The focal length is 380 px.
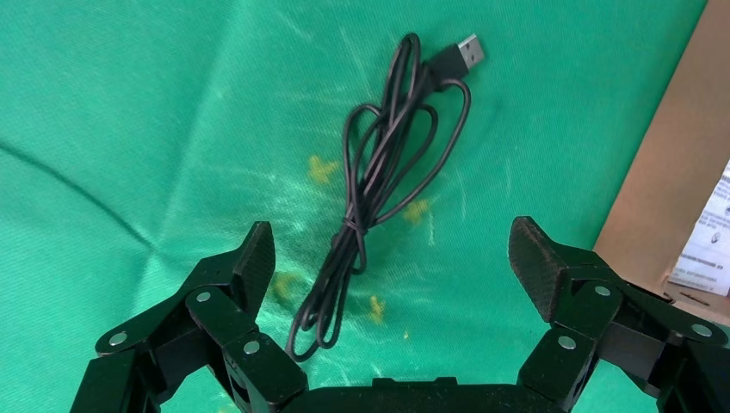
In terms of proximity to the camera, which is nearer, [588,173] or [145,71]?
[145,71]

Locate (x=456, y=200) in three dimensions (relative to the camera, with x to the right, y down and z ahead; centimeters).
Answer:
(5.0, -0.6, 21.0)

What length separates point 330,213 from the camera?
188mm

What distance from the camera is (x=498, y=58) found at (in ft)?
0.621

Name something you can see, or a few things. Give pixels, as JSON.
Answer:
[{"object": "cord", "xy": [374, 186]}]

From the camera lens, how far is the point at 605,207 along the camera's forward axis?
0.802 feet

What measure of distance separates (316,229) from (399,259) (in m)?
0.053

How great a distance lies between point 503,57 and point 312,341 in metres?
0.183

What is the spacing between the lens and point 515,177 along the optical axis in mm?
216

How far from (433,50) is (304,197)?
0.094m

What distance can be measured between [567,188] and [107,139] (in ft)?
0.804

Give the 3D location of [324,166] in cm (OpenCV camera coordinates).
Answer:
(-2.1, -2.1, 18.2)

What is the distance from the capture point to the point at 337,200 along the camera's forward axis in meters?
0.187

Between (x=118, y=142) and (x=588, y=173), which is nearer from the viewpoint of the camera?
(x=118, y=142)

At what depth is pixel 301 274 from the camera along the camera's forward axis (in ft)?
0.650

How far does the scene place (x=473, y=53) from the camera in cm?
17.9

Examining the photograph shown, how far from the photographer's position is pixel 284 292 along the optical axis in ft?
0.658
